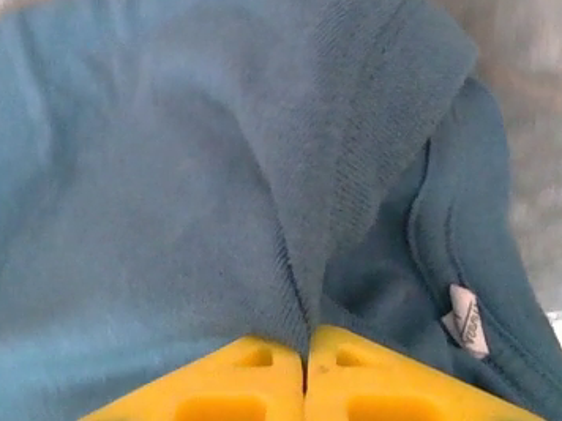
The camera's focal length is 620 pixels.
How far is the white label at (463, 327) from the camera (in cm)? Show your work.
Physical size ≈ 1.9 cm
Endpoints: (454, 284), (469, 353)
Size in the image = √((469 − 454)² + (353 − 284)²) = 71 px
Distance = focal length × physical size ÷ size in the image = 620 × 1.9 ÷ 71 = 16.6 cm
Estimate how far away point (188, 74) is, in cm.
16.2
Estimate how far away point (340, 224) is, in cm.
12.8
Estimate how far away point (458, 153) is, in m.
0.156
